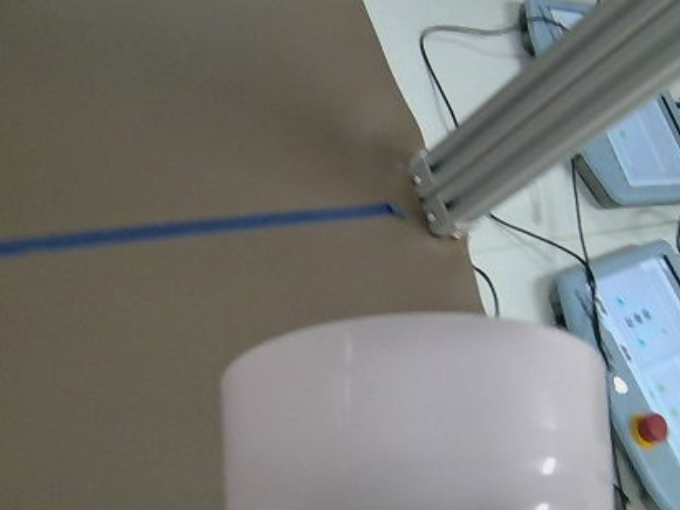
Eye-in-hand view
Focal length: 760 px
distance from camera to pixel (485, 353) (cm): 13
3D distance between pixel (119, 323) and pixel (114, 178) (cm): 10
depth reading for pixel (10, 239) (cm): 43
range to pixel (340, 115) (cm): 60
pixel (114, 178) observed depth (cm): 48
